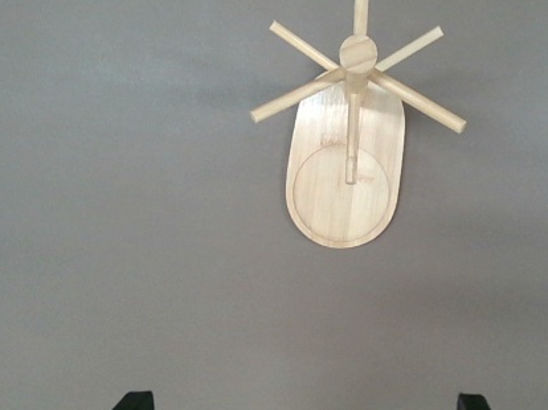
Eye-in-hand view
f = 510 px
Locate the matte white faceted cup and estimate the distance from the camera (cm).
I can't see the matte white faceted cup here.
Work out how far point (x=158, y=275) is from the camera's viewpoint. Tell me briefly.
Roughly 68.4 cm.
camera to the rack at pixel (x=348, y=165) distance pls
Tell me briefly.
44.8 cm from the camera.
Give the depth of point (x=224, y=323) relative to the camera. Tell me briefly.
Close to 67.9 cm.
